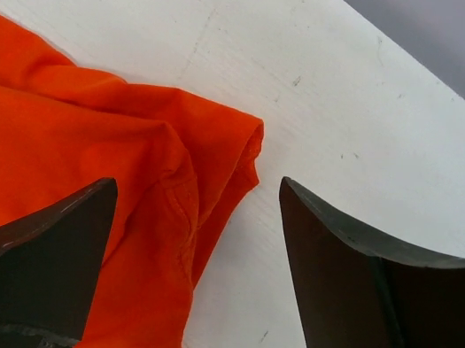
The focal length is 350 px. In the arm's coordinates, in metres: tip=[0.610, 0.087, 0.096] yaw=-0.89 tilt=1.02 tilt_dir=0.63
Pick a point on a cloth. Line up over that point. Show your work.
Cloth: pixel (27, 126)
Going straight down, the gripper lands at: (194, 188)
Gap right in the picture ≈ -0.093 m
Gap up in the picture ≈ 0.033 m
Picture right, in the arm's axes = (cos(yaw), sin(yaw)) = (cos(-0.89), sin(-0.89)) = (0.629, -0.777)
Picture up, in the arm's axes = (-sin(yaw), cos(yaw)) = (0.777, 0.629)
Move = gap right * picture right + gap up * picture up = -0.093 * (0.629, -0.777) + 0.033 * (0.777, 0.629) = (-0.033, 0.093) m
Target = tip + move = (0.610, 0.087) + (-0.033, 0.093) = (0.577, 0.180) m
Distance to move = sqrt((-0.033)^2 + 0.093^2) = 0.099 m
Lined up already (within 0.02 m)? 0.099 >= 0.02, so no
